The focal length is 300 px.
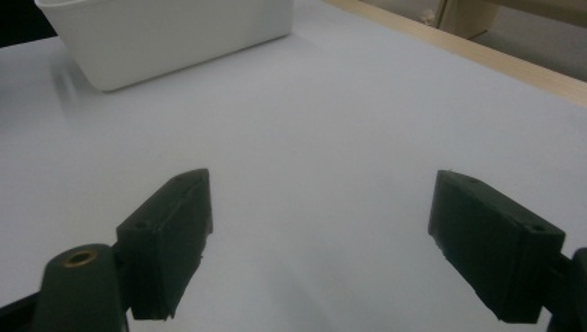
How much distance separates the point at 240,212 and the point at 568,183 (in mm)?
249

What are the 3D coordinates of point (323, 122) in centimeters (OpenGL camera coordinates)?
(2.9, 4.2, -28.9)

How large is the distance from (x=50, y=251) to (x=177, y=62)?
235 mm

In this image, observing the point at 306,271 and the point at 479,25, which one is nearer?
the point at 306,271

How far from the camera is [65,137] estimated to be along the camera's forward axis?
0.285m

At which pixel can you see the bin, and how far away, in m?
(166, 35), 0.327 m

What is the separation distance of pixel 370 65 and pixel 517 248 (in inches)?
12.88

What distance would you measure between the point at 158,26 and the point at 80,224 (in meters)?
0.215

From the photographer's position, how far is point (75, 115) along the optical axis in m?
0.308

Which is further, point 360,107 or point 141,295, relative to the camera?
point 360,107

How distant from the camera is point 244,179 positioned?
9.54 inches

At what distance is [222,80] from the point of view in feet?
1.130

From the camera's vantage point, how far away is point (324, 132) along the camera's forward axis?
279mm

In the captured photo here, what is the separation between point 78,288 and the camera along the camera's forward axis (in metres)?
0.051

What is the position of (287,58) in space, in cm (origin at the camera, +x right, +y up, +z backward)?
(-0.7, 13.4, -37.5)

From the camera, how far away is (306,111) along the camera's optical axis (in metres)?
0.301

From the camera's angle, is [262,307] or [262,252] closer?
[262,307]

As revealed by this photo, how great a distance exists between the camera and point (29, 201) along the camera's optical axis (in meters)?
0.234
